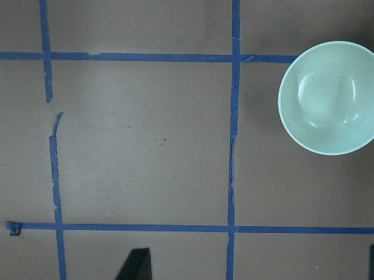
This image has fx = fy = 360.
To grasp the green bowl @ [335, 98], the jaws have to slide right.
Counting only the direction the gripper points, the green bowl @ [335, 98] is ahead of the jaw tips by 32 cm.
